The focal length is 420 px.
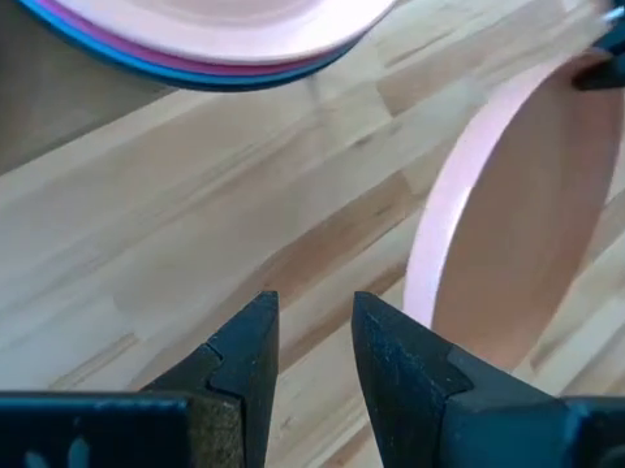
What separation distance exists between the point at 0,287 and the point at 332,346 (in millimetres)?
260

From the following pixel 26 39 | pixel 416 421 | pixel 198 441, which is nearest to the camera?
pixel 198 441

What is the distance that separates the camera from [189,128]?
1.092 ft

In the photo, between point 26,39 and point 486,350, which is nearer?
point 26,39

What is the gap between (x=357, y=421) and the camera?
379 millimetres

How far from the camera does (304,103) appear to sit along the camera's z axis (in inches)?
14.80

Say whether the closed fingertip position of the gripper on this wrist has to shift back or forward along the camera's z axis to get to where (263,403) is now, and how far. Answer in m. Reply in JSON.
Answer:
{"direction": "back", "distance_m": 0.036}

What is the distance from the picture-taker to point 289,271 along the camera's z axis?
361 millimetres

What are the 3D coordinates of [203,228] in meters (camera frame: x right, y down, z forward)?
(-0.088, -0.005, 0.333)

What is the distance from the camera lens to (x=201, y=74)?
152 millimetres

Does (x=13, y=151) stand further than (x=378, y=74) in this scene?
No

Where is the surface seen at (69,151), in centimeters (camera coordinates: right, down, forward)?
(-17.8, -6.1, 29.5)

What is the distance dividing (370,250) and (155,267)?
191 mm

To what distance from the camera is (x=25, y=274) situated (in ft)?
0.916

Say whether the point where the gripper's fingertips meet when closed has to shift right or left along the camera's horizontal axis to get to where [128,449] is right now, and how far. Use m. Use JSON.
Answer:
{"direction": "left", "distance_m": 0.018}

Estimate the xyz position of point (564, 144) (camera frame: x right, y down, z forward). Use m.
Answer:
(0.141, -0.050, 0.246)

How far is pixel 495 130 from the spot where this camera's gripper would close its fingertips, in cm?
11.8

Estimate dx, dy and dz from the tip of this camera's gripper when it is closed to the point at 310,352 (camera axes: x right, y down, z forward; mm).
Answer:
(-4, 83, 255)

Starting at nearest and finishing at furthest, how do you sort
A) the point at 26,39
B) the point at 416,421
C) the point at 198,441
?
the point at 198,441, the point at 416,421, the point at 26,39

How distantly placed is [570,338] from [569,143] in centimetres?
33.6

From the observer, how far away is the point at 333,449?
36.8 cm

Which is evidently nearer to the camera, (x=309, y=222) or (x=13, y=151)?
(x=13, y=151)

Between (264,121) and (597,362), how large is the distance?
0.472 m

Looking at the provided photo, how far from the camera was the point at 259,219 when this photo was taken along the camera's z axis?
35.3cm

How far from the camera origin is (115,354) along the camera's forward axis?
0.300 metres

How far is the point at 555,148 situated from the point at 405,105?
20.0cm

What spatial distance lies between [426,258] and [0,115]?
0.179 metres
